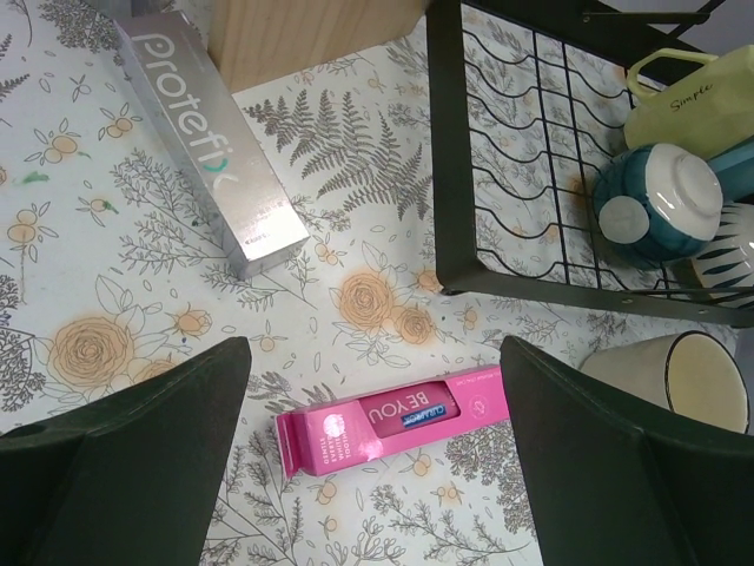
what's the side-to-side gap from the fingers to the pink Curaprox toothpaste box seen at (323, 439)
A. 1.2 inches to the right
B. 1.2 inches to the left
B. 1.2 inches to the left
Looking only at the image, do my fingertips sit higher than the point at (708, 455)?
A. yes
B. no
A. yes
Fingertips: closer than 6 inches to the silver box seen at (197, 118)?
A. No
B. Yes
A. No
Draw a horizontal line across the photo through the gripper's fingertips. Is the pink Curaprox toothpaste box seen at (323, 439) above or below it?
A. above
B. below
B. below
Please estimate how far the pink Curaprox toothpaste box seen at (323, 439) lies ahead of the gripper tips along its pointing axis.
0.9 inches.
